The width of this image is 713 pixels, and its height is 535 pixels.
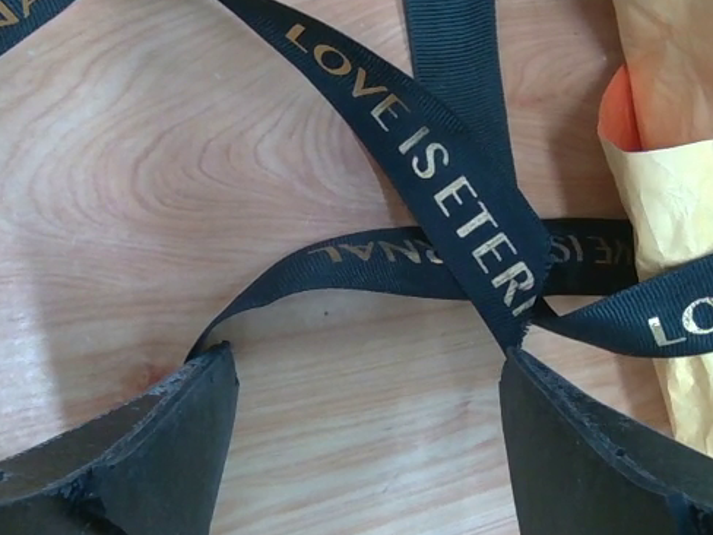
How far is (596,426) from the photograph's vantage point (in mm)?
96

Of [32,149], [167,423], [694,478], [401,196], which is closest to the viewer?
[694,478]

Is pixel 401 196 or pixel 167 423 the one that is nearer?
pixel 167 423

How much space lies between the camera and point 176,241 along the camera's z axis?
154mm

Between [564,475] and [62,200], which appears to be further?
[62,200]

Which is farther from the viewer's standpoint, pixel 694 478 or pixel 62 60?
pixel 62 60

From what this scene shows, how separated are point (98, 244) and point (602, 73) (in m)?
0.15

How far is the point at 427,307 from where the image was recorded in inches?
6.78

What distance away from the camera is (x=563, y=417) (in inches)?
3.97

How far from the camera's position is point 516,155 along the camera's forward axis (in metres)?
0.18

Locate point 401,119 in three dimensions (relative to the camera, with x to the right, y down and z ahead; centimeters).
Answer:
(1.1, -3.7, 15.7)

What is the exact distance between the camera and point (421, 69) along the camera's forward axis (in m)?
0.17

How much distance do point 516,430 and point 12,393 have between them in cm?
11.3

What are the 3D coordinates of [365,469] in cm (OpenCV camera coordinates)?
(0.3, 5.5, 16.8)

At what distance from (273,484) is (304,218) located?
0.226ft

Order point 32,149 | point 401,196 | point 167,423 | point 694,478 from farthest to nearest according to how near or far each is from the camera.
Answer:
point 401,196
point 32,149
point 167,423
point 694,478

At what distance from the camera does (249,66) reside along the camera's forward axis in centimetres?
15.8

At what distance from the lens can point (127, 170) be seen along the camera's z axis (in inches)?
5.92

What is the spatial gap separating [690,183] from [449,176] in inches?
2.13

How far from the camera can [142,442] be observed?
0.09m

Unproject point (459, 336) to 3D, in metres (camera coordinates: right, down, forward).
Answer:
(0.029, 0.019, 0.175)

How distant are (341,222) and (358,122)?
1.02 inches
